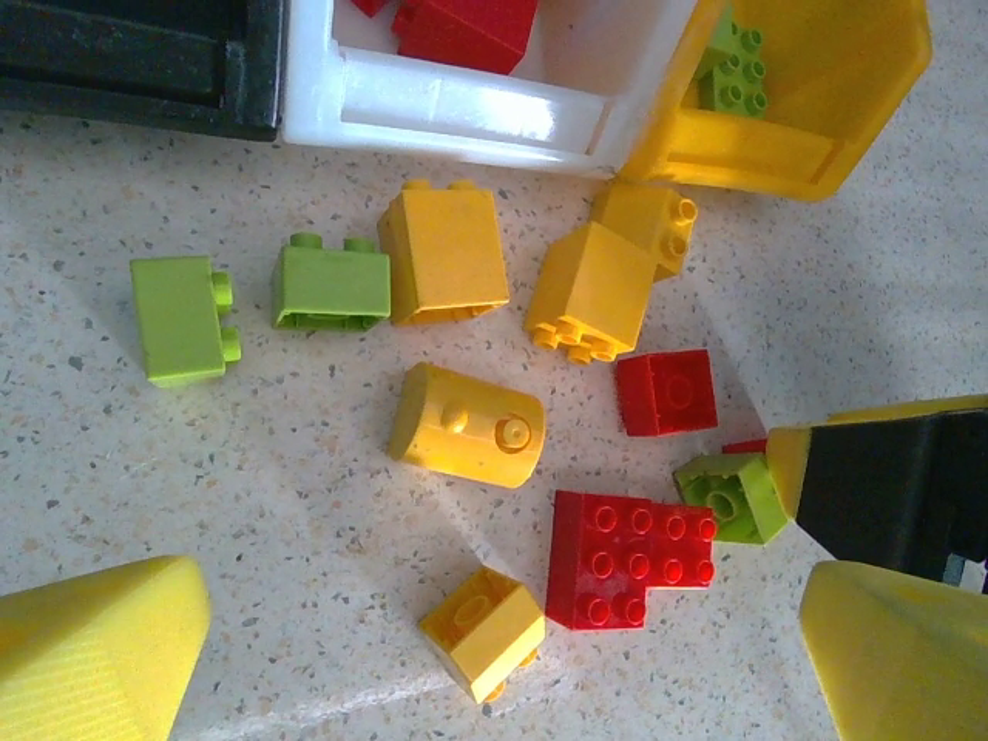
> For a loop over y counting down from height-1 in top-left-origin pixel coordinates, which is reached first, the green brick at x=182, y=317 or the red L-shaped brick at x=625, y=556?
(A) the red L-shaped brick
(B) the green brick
(A)
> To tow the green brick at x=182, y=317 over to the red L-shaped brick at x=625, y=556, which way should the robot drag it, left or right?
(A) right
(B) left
(A)
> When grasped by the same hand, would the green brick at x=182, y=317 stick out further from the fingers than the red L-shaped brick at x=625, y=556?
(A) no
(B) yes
(A)
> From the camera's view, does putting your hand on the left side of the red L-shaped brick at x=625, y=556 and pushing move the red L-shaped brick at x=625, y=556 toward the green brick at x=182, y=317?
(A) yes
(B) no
(B)
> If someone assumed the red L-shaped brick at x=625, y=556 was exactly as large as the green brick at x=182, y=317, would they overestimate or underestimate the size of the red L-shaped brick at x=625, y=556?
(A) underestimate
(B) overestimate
(A)
